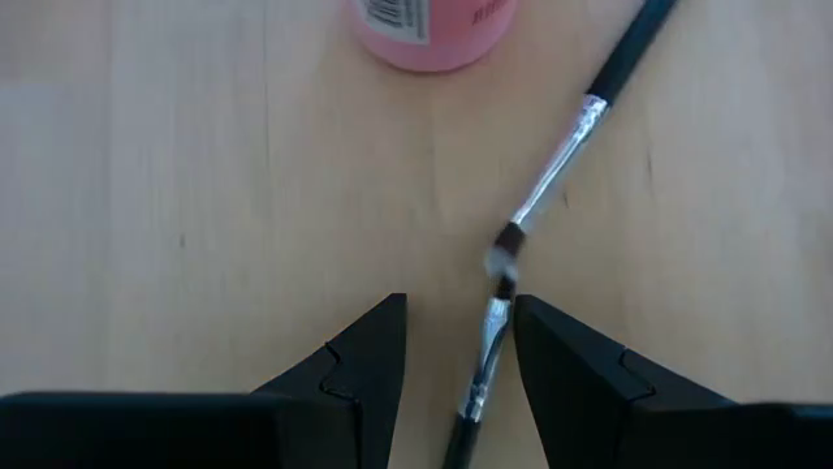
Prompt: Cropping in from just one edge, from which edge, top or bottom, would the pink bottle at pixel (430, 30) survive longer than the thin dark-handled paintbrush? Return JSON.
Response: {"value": "bottom"}

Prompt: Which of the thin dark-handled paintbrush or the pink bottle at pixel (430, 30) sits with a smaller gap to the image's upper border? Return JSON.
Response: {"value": "the pink bottle"}

